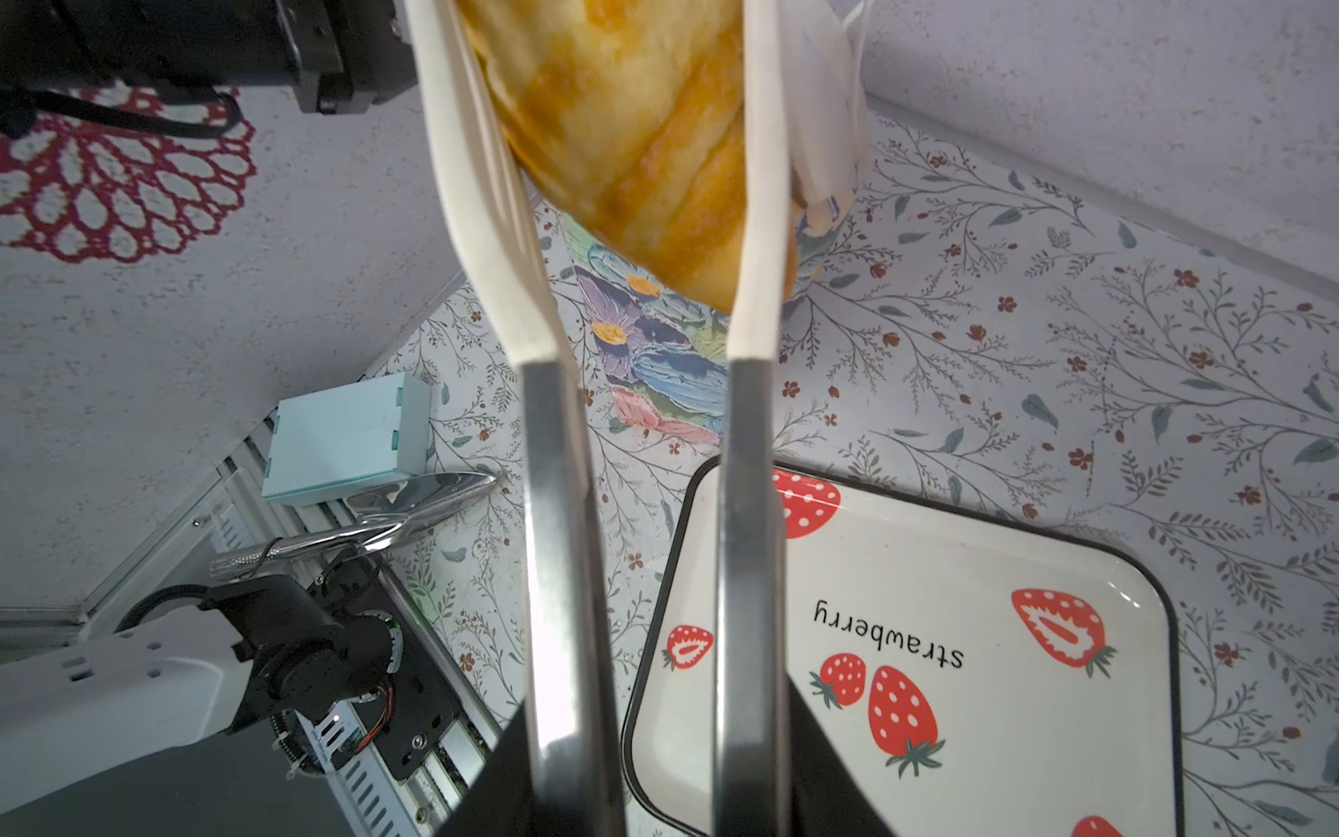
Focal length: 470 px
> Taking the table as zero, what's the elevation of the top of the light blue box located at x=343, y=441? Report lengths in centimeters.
4.3 centimeters.
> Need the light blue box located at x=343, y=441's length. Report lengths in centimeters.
16.2 centimeters.
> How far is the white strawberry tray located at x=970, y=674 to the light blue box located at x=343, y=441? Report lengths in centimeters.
58.8 centimeters.
